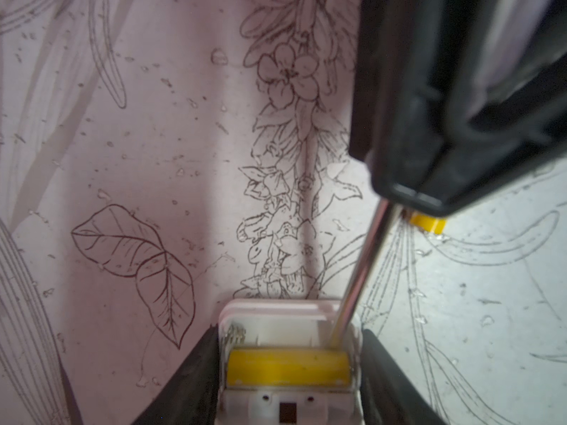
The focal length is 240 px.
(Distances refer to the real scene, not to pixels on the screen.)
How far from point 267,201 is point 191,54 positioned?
5.9cm

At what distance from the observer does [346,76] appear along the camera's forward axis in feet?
0.275

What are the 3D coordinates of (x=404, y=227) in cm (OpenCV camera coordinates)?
(4.5, 0.5, 8.8)

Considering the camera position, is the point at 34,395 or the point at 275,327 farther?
the point at 34,395

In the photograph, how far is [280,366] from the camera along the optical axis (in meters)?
0.085

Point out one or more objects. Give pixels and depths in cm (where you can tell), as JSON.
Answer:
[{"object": "seated battery", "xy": [288, 367], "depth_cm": 8.5}, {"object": "screwdriver", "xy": [362, 267]}]

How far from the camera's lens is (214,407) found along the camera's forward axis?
0.280 ft

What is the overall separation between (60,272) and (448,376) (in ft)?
0.556

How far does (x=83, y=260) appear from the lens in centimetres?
10.7

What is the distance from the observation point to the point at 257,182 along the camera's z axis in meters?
0.093

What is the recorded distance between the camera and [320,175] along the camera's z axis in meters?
0.090

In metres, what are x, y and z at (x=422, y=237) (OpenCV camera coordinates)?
(0.052, 0.009, 0.088)

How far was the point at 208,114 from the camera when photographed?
0.302 feet

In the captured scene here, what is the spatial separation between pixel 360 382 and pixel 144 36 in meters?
0.147

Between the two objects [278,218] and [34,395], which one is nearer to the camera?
[278,218]

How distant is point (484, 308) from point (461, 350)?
18 millimetres

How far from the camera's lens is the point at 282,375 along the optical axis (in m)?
0.084
